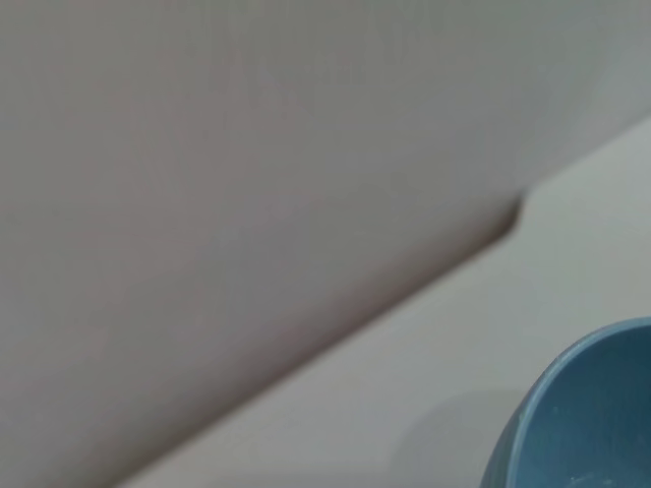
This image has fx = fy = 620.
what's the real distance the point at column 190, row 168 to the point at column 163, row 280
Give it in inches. They're about 2.3 inches apart.
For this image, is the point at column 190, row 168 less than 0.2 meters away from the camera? nope
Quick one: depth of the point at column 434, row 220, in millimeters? 399 millimeters, roughly.
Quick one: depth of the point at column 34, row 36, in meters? It's roughly 0.189 meters from the lens.
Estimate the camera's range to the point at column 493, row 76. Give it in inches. I'd say 13.6 inches.
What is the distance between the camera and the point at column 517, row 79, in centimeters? It's about 36.2 centimeters away.
